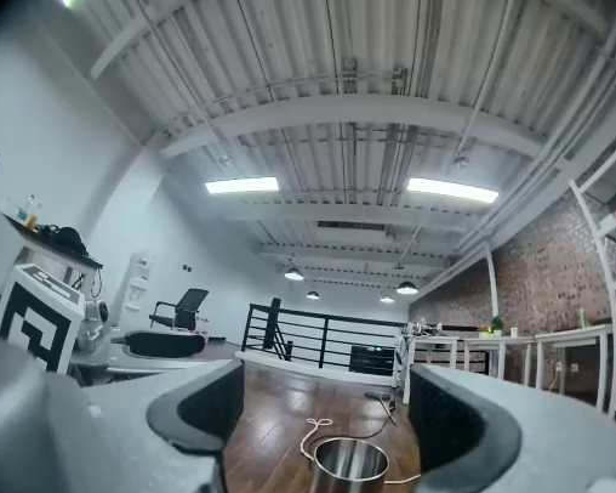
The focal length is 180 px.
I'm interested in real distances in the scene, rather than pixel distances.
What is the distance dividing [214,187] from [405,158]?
2673mm

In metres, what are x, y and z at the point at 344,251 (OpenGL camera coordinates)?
(0.971, -0.135, -4.759)

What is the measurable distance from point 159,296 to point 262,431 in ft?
9.102

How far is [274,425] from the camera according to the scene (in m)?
0.852

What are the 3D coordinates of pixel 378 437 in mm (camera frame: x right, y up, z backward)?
(438, -1229, -754)

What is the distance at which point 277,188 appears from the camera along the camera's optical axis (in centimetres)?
238.7

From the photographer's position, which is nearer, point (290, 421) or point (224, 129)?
point (290, 421)

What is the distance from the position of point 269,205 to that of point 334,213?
1.274m

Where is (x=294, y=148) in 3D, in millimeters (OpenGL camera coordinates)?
(-209, 1370, -2479)

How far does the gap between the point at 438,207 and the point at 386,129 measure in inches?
68.16

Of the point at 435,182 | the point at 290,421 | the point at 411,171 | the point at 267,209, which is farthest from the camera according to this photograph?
the point at 267,209

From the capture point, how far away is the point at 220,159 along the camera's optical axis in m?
2.179

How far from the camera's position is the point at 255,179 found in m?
2.294

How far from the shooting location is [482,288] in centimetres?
258.8

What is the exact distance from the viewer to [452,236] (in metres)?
3.279

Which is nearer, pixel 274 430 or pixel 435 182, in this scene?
pixel 274 430

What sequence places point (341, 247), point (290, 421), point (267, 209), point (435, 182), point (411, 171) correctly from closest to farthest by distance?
1. point (290, 421)
2. point (435, 182)
3. point (411, 171)
4. point (267, 209)
5. point (341, 247)

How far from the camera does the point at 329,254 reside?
15.807ft

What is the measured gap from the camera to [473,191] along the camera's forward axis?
5.443 feet

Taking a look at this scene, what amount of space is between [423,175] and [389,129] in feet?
2.950

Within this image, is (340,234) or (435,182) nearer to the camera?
(435,182)

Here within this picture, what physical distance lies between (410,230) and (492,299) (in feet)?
6.788

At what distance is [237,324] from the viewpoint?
4362mm
